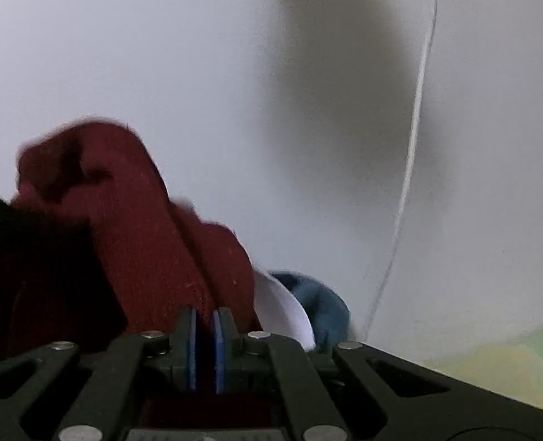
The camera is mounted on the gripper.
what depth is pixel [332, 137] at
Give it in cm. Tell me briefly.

50.0 centimeters or so.

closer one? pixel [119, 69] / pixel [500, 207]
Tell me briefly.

Pixel [119, 69] is closest.

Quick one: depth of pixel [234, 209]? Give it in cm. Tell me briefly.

About 49.5 centimeters.

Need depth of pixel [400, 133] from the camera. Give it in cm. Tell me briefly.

52.5 centimeters, roughly.

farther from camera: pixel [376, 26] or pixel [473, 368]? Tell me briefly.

Pixel [473, 368] is the more distant one.

